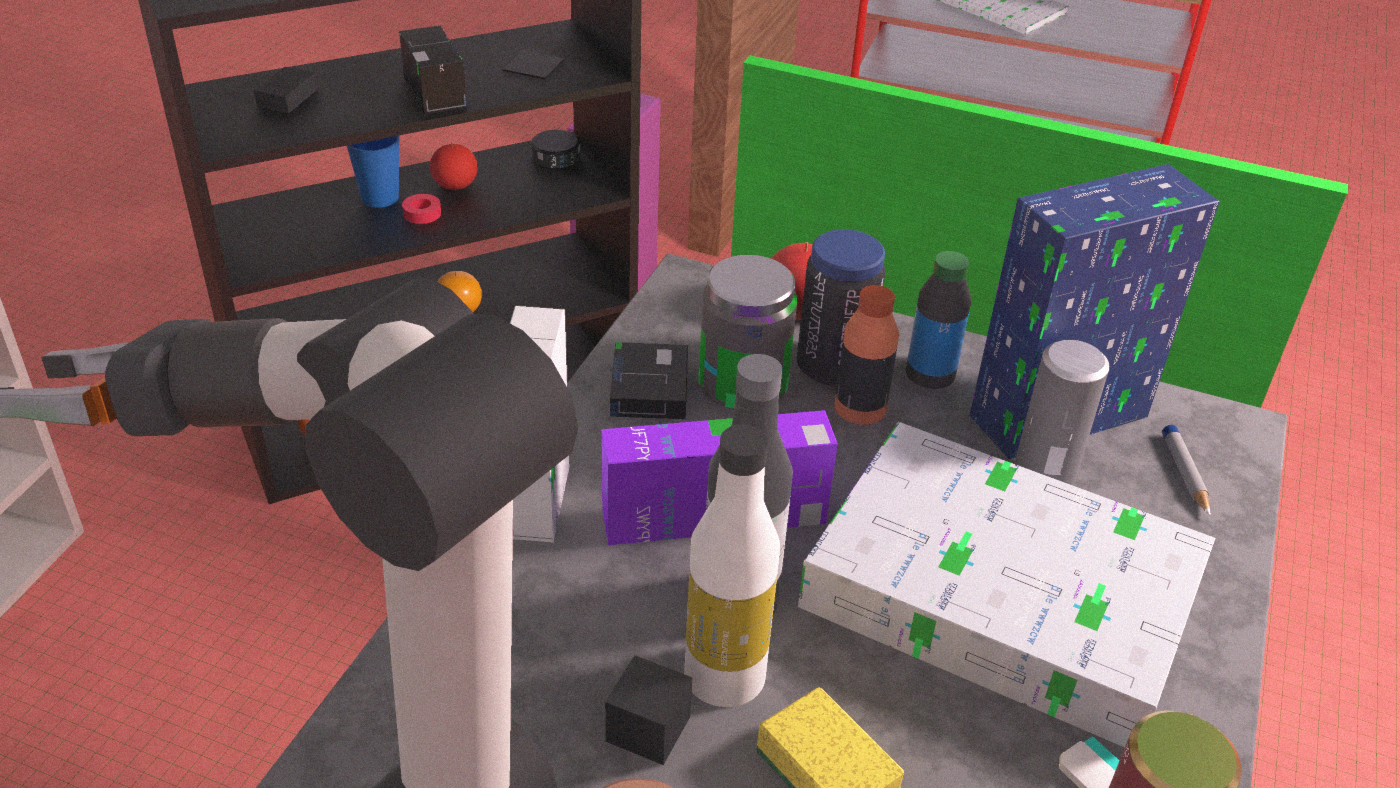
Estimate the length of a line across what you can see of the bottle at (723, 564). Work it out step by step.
Physical size ≈ 5.8 cm
Endpoints: (690, 562), (777, 568)
Size in the image = √((777 − 690)² + (568 − 562)²) = 87 px
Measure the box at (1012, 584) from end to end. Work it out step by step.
Physical size ≈ 26.4 cm
Endpoints: (833, 519), (1177, 645)
Size in the image = √((1177 − 833)² + (645 − 519)²) = 366 px
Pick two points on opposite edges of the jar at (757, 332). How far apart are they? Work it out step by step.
Physical size ≈ 8.0 cm
Endpoints: (701, 329), (793, 334)
Size in the image = √((793 − 701)² + (334 − 329)²) = 92 px
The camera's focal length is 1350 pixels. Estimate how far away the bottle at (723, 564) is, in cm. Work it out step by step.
Depth = focal length × physical size ÷ size in the image = 1350 × 5.8 ÷ 87 = 90.0 cm
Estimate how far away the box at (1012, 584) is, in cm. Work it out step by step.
Depth = focal length × physical size ÷ size in the image = 1350 × 26.4 ÷ 366 = 97.4 cm
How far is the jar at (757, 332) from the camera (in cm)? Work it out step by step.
Depth = focal length × physical size ÷ size in the image = 1350 × 8.0 ÷ 92 = 117.4 cm
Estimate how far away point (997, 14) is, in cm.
285.1
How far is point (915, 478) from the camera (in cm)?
108.5
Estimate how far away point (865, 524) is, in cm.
104.3
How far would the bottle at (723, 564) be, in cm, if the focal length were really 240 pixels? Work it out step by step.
Depth = focal length × physical size ÷ size in the image = 240 × 5.8 ÷ 87 = 16.0 cm
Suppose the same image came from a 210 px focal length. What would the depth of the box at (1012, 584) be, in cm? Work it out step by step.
Depth = focal length × physical size ÷ size in the image = 210 × 26.4 ÷ 366 = 15.1 cm
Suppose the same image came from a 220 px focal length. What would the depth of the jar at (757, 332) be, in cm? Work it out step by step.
Depth = focal length × physical size ÷ size in the image = 220 × 8.0 ÷ 92 = 19.1 cm
